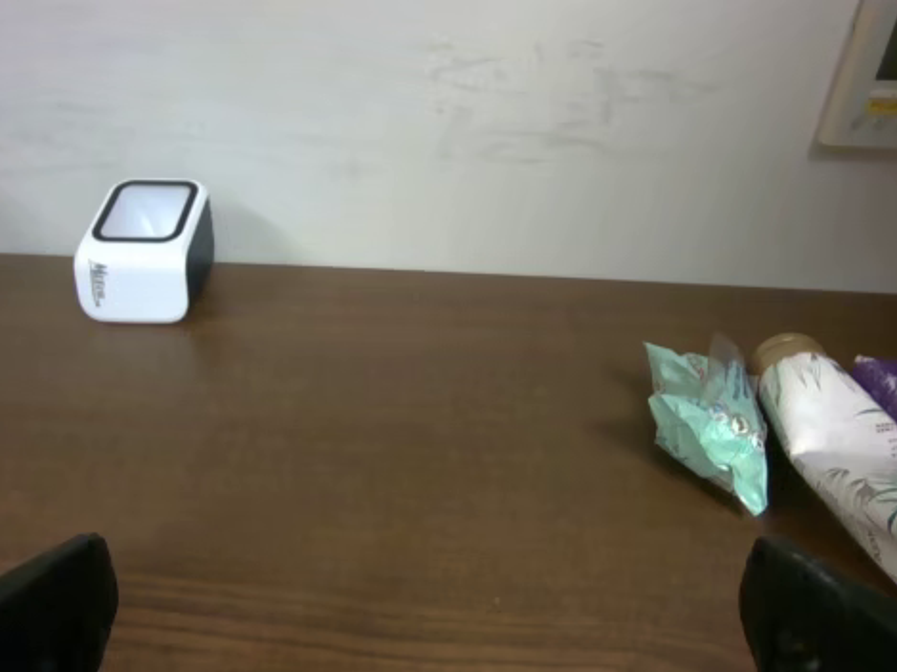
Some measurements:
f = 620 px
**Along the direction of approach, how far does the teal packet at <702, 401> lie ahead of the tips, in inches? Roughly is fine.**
About 10 inches.

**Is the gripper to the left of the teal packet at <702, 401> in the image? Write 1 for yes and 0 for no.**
1

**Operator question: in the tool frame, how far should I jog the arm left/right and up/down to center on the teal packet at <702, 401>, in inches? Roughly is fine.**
Right: 6 inches and down: 4 inches.

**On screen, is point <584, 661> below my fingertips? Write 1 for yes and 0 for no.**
1.

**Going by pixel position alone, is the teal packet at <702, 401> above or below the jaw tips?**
Above.

